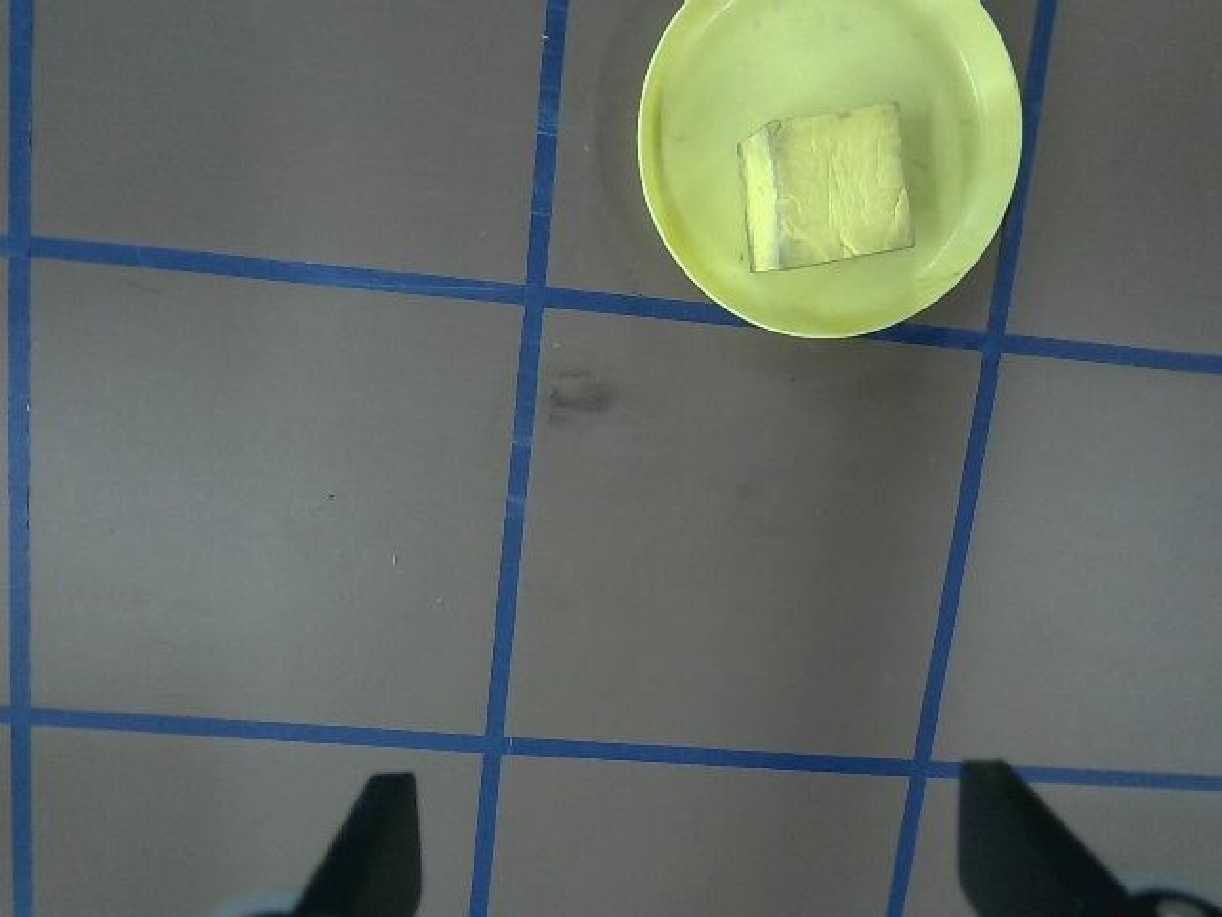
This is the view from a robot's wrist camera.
Is the rough yellow block at 825,191 too wide to fit between the fingers when they open to 12 cm?

No

What should the robot do to move the yellow plate at 739,65 to where the rough yellow block at 825,191 is? Give the distances along the camera's left/right, up/down and forward/back. Give it in centimeters.

right: 3.0, down: 7.3, back: 4.4

